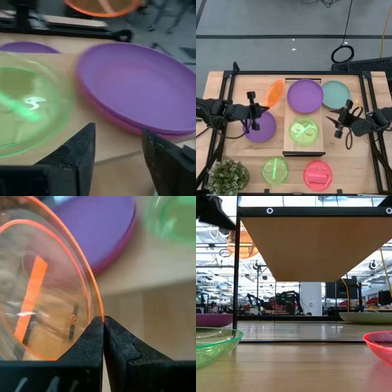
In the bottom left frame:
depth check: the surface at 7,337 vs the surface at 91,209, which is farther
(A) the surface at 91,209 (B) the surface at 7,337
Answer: (A) the surface at 91,209
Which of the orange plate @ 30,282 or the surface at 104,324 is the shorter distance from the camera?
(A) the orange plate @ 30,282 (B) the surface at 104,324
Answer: (B) the surface at 104,324
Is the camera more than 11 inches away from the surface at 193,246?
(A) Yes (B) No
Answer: (B) No
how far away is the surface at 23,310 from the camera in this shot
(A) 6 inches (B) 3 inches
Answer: (A) 6 inches
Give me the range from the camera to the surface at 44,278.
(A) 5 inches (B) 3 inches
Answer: (A) 5 inches
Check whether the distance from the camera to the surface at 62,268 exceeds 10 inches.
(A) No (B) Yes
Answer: (A) No
